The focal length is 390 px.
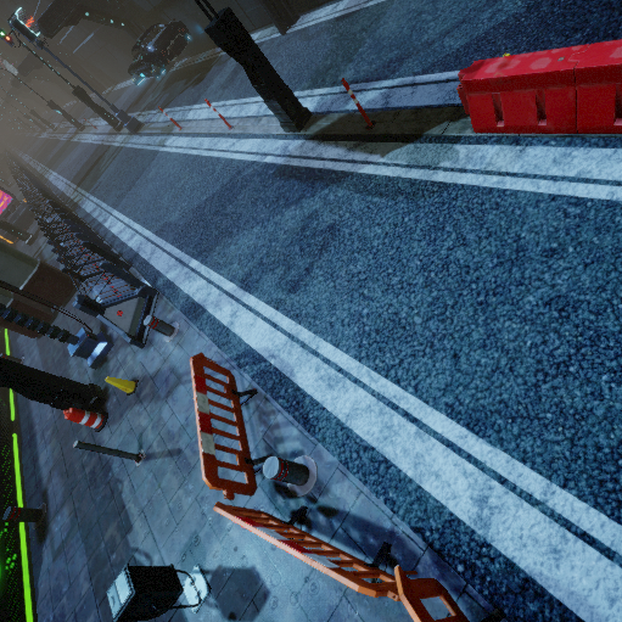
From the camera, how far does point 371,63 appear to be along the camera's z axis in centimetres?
845

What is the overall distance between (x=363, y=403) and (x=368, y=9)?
33.9 feet

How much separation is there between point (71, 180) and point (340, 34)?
65.3 feet

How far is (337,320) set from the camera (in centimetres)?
543

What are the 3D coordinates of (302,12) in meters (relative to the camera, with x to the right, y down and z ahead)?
(-0.23, -9.77, 13.04)

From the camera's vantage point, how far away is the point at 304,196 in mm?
7524

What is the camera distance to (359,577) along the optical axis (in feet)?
9.93

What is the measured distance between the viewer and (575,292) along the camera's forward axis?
144 inches

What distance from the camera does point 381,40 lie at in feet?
28.5

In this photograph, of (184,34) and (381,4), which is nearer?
(381,4)

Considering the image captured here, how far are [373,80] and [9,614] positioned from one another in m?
11.8

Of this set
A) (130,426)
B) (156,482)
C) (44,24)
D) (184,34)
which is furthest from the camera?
(44,24)

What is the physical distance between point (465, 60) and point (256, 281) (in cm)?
521

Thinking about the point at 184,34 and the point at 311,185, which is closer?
the point at 311,185

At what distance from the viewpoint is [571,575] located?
2.72m

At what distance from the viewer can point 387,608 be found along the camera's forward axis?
3.38m

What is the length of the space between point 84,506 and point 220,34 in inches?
348

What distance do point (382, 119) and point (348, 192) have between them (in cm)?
166

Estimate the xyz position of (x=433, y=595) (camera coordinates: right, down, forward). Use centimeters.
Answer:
(92, 213, 280)

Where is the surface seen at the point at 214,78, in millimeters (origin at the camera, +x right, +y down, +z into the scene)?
(-3678, -9029, 15661)

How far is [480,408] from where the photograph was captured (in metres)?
3.69

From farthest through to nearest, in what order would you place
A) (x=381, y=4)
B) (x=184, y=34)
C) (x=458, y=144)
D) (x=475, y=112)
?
1. (x=184, y=34)
2. (x=381, y=4)
3. (x=458, y=144)
4. (x=475, y=112)

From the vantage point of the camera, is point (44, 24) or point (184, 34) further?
point (44, 24)
